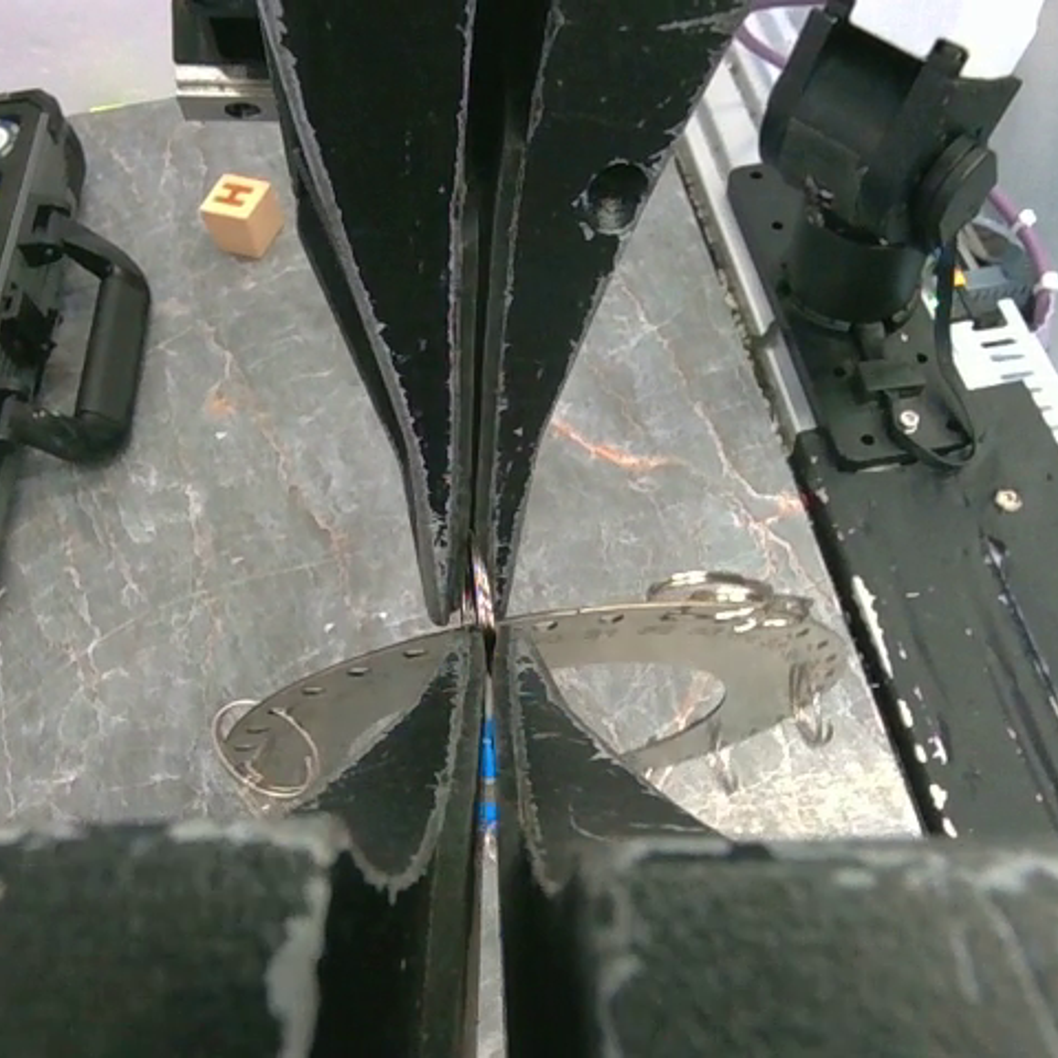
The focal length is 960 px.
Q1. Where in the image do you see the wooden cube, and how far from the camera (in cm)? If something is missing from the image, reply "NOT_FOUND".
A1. (241, 217), 50.9 cm

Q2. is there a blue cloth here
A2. no

